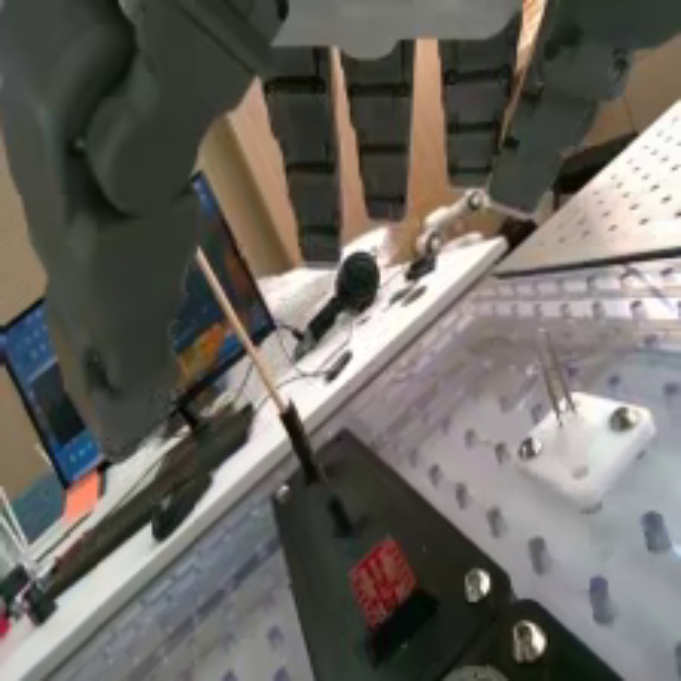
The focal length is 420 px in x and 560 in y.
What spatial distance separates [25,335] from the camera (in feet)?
2.992

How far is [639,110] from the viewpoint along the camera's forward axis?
245.0 centimetres

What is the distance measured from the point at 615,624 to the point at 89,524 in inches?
47.22

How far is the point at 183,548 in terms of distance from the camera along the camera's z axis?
1.964 ft

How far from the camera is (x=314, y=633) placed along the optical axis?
170 millimetres

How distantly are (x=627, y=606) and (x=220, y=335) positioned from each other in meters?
0.912

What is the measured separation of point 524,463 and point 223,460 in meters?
0.645

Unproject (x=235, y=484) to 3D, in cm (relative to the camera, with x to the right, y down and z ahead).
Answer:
(-16.3, 16.4, 61.8)

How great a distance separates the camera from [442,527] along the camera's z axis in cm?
17.2

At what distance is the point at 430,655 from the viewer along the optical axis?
13.0 cm

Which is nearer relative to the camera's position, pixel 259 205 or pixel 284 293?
pixel 284 293

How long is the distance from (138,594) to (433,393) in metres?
0.517

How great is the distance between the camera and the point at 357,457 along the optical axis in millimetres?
268

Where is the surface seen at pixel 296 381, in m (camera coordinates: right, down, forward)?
(-0.101, 0.067, 0.868)

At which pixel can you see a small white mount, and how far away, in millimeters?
[585, 457], 155 millimeters

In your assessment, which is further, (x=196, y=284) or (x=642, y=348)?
(x=196, y=284)

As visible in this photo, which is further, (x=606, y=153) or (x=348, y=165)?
(x=348, y=165)

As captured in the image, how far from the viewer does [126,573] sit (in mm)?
600
